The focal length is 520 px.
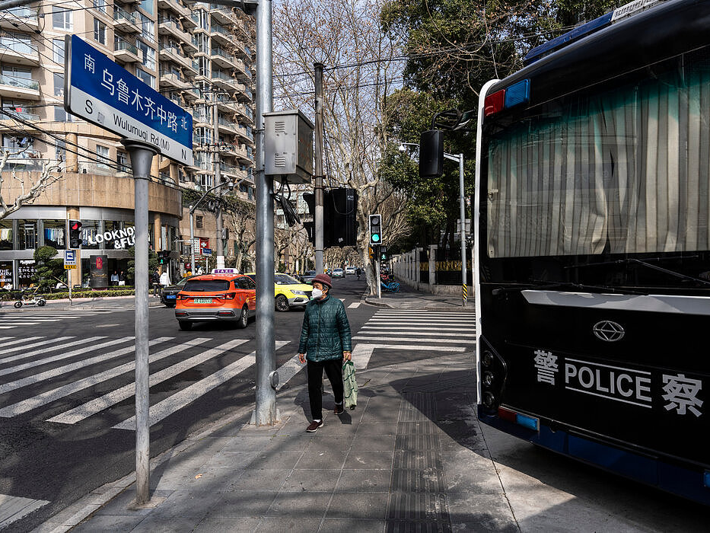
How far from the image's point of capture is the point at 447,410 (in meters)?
6.49

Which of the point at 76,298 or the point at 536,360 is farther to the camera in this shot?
the point at 76,298

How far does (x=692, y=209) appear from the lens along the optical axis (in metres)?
2.91

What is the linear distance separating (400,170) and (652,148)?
25.6 meters

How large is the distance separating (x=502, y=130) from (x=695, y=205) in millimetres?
1635

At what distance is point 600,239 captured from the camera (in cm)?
336

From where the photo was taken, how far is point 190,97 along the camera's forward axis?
51452mm

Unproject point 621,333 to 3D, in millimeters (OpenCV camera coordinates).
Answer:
(1631, 408, 3188)

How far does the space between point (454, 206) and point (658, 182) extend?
25172mm

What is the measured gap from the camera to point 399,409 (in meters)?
6.59

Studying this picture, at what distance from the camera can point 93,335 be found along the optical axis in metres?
14.1

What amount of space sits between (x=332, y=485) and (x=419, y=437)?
1503mm

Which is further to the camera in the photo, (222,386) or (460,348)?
(460,348)

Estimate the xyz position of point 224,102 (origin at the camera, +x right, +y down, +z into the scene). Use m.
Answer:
(-13.89, -17.52, 56.27)

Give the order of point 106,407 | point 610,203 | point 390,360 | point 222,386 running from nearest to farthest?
1. point 610,203
2. point 106,407
3. point 222,386
4. point 390,360

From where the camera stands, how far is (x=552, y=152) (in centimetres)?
372

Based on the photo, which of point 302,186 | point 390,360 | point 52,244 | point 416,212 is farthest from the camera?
point 302,186

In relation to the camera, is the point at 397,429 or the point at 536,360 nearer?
the point at 536,360

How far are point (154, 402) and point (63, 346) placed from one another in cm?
607

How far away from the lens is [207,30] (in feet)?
176

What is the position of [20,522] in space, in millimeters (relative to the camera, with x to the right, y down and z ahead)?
(-2448, 1873, 3870)

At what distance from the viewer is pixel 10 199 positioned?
36463 millimetres

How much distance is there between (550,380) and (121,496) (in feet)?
11.3
